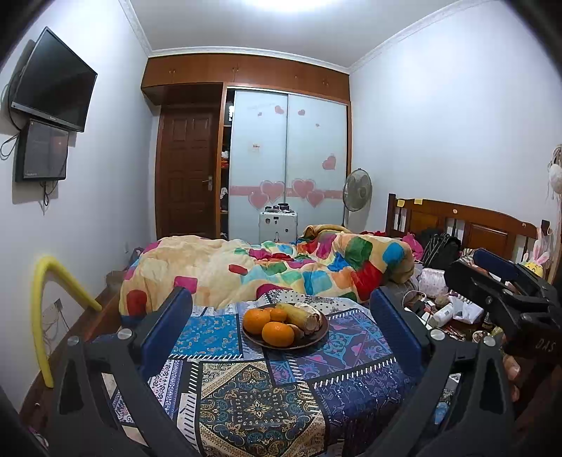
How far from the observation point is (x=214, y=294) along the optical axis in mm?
700

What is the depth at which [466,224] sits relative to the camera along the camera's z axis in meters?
1.059

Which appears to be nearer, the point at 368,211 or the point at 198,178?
the point at 368,211

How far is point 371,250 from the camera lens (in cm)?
88.7

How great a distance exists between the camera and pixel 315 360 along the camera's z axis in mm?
352

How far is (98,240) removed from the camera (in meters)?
1.272

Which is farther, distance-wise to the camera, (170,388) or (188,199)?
(188,199)

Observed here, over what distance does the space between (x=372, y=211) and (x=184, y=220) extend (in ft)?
7.665

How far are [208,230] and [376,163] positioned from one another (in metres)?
2.228

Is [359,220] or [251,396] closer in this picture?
[251,396]

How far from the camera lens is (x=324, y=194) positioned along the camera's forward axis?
2.482 meters

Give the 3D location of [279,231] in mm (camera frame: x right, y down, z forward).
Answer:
(-26, 44, 2031)

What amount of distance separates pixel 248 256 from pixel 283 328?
0.723 metres

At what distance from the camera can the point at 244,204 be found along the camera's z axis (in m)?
2.306

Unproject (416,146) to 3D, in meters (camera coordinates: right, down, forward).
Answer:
(1.116, -0.665, 1.456)

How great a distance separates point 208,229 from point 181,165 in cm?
94.9

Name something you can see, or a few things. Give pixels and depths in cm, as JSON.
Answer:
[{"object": "patchwork-patterned blue cloth", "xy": [267, 394], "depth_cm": 26.7}, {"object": "banana", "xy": [301, 316], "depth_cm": 39.2}]

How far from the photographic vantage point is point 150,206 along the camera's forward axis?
8.375 ft
